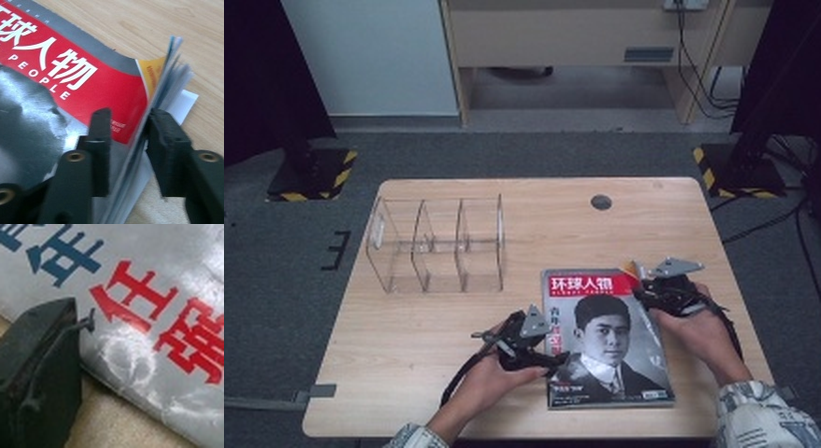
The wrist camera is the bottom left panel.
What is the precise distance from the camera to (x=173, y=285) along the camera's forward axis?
0.119 meters

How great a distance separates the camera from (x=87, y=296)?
0.119 metres

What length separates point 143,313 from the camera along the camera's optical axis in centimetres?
11.6

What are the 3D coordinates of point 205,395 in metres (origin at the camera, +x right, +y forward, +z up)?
(0.022, 0.106, -0.014)

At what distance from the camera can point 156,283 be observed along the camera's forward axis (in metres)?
0.119

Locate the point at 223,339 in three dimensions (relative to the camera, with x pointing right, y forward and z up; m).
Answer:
(0.027, 0.111, -0.001)

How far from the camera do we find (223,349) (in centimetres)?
11.0

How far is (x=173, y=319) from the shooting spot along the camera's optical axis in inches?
4.51

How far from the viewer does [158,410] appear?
0.107m

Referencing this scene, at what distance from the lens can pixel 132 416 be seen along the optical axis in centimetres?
10.8

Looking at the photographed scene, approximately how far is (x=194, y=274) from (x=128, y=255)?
18mm

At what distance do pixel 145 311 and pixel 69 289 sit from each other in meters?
0.020

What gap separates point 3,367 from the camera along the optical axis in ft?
0.241

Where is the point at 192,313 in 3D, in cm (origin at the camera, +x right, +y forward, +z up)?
(2.0, 11.5, 0.6)
